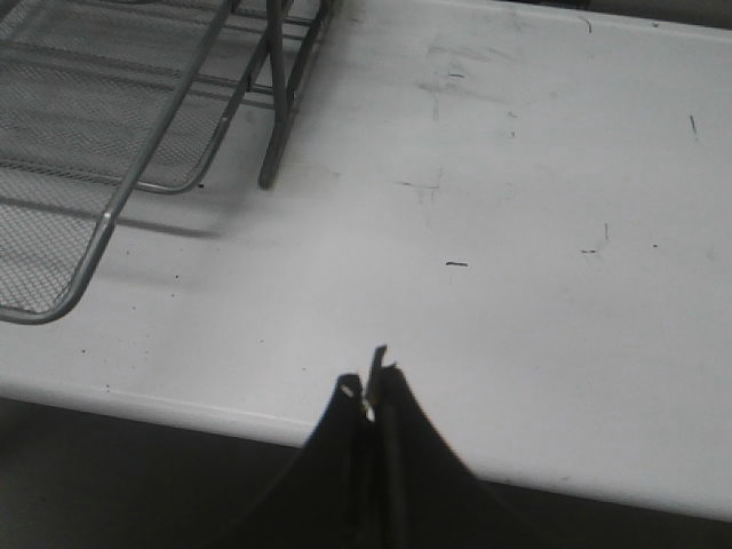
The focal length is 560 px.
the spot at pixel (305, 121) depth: 477 mm.
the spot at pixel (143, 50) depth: 494 mm.
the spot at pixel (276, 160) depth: 439 mm.
